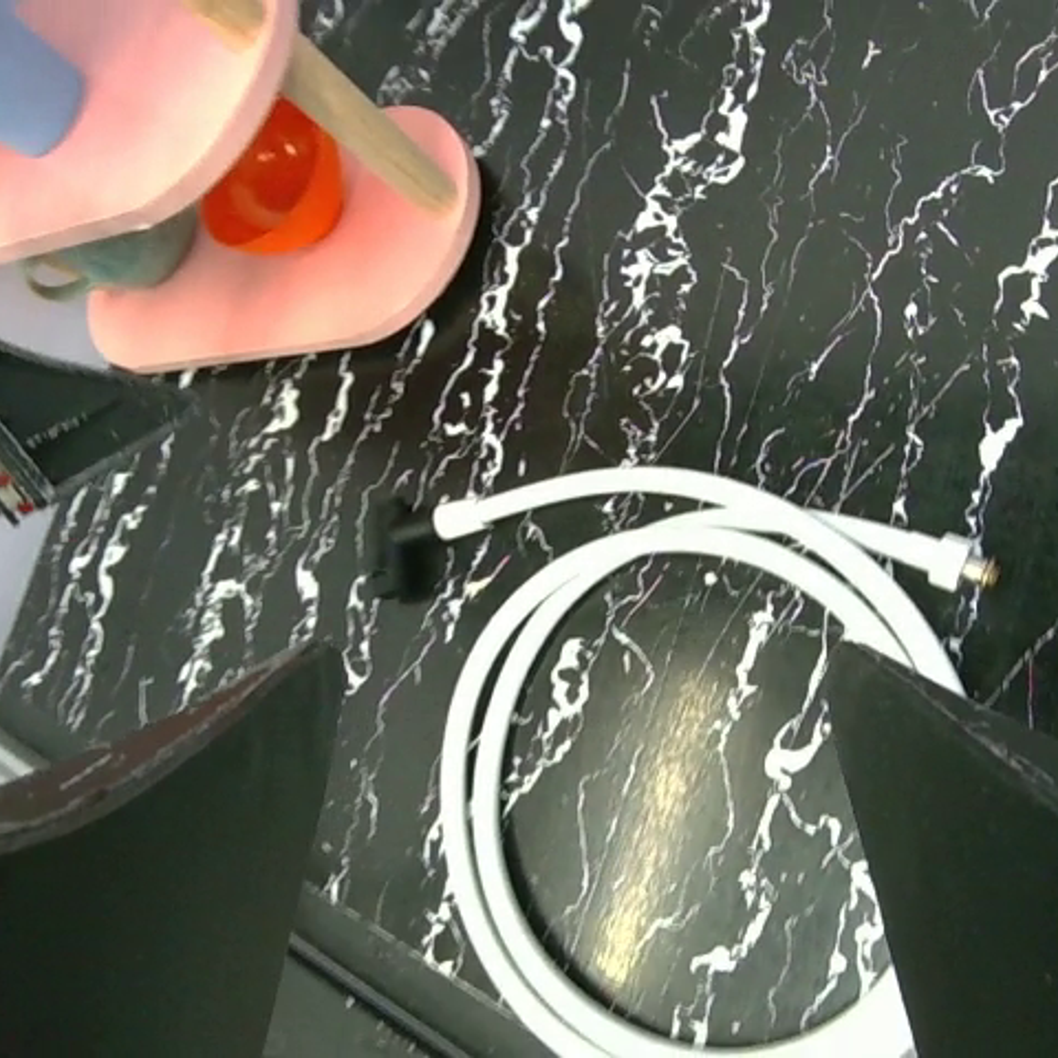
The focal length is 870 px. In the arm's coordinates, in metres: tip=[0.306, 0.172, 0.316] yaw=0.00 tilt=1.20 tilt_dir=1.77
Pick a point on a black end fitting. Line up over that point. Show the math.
Black end fitting: pixel (406, 549)
Spot straight below the gripper: (881, 736)
Offset right in the picture ≈ -0.280 m
Offset up in the picture ≈ 0.126 m
Picture right, in the arm's axes = (cos(yaw), sin(yaw)) = (cos(0.00), sin(0.00)) = (1.000, 0.000)
Picture up, in the arm's axes = (-sin(yaw), cos(yaw)) = (0.000, 1.000)
Move = offset right * picture right + offset up * picture up = -0.280 * (1.000, 0.000) + 0.126 * (0.000, 1.000) = (-0.280, 0.126) m
Goal = tip + move = (0.306, 0.172) + (-0.280, 0.126) = (0.026, 0.298) m
Distance to move = sqrt((-0.280)^2 + 0.126^2) = 0.307 m
Already lined up (within 0.02 m)? 0.307 >= 0.02, so no
